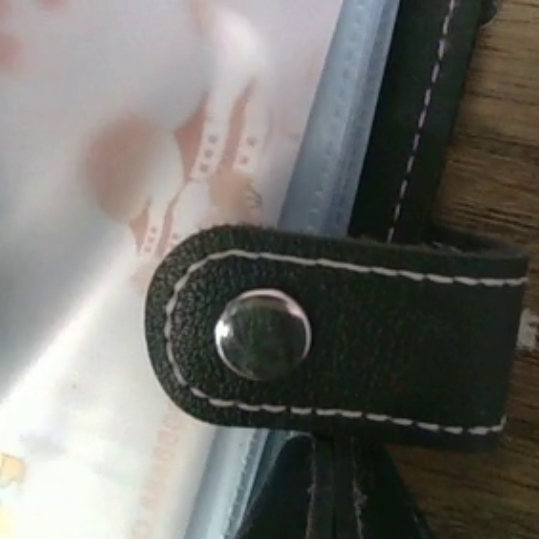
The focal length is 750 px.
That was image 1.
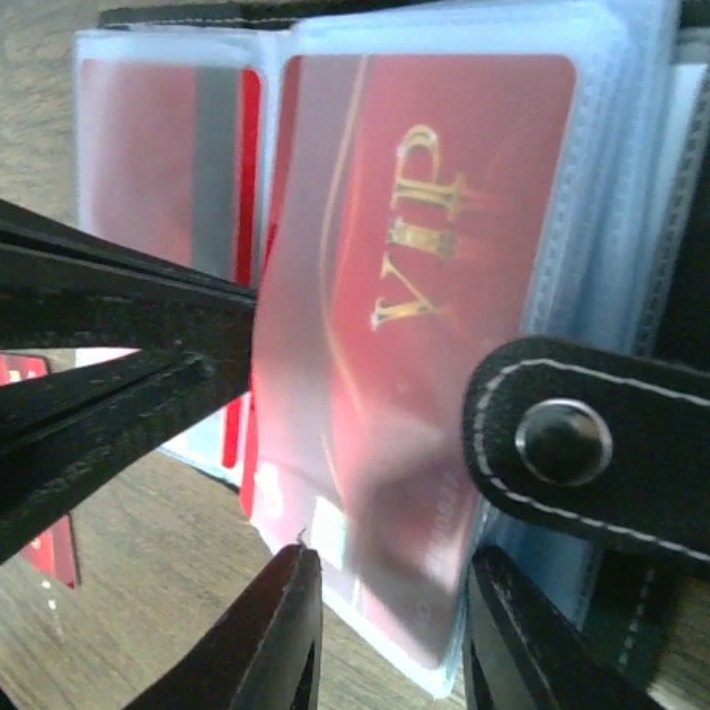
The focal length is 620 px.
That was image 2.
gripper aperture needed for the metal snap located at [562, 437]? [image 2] 0.010 m.
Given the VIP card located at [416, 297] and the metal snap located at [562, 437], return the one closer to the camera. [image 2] The metal snap.
